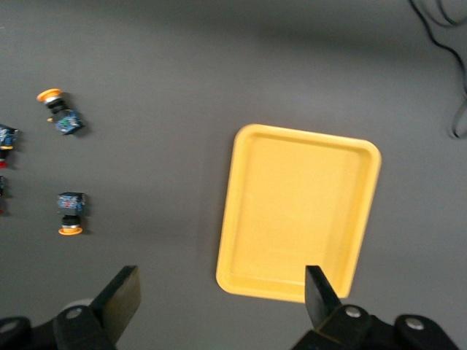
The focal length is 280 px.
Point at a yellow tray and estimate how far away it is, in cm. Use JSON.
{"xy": [300, 191], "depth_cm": 54.3}
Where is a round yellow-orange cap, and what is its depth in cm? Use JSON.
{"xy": [51, 92], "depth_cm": 49.3}
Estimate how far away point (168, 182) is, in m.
0.545
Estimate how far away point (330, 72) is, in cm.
50.5
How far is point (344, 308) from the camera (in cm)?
10.6
